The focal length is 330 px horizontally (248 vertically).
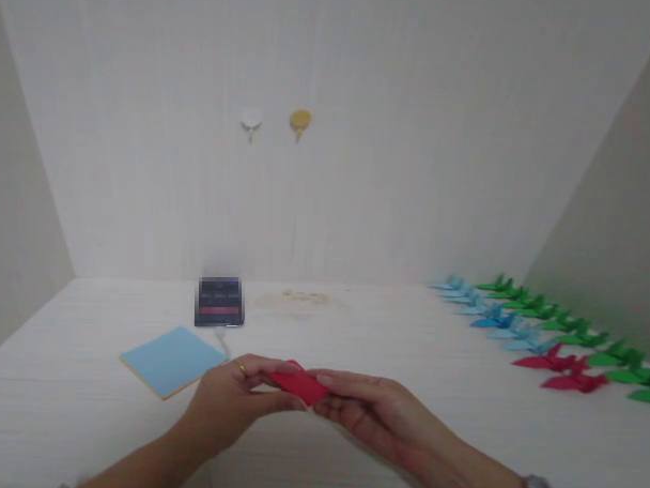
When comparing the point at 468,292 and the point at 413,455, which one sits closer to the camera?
the point at 413,455

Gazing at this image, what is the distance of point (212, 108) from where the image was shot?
0.454 metres

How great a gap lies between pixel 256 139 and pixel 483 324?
0.503 m

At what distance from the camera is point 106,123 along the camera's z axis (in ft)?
1.383

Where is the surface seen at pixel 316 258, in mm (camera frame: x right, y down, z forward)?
(-21, 36, 646)

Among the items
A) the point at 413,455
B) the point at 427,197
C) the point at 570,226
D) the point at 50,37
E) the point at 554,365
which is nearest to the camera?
the point at 413,455

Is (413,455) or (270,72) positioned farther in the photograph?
(270,72)

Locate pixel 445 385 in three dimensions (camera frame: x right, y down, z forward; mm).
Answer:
(129, 217, 458)

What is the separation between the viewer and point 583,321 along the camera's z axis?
0.628m

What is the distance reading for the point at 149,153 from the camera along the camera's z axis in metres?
0.463

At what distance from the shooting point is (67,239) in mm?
500

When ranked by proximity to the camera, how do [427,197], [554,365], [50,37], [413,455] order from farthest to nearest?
[427,197] → [554,365] → [50,37] → [413,455]

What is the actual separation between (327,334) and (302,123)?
40.7cm

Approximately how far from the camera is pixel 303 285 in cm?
65.5

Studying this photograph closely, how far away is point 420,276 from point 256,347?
0.380m

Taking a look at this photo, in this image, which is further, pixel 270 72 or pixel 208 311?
pixel 208 311

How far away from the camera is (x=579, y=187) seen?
0.668 m

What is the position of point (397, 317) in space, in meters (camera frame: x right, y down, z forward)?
(0.102, 0.152, 0.588)

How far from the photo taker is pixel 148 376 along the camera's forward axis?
36.3 cm

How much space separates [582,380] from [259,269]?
44.5 cm

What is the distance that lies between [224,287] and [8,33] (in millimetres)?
591

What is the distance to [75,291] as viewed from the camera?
50.3 centimetres

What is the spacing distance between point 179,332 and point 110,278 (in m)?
0.239
